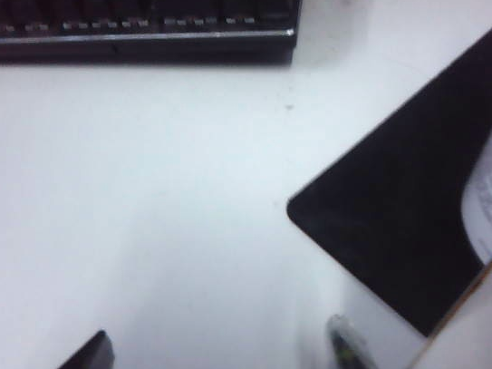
wrist-cam end effector alignment to the black keyboard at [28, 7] (millimetres): left 132, up 38
the black keyboard depth estimate (millimetres): 246
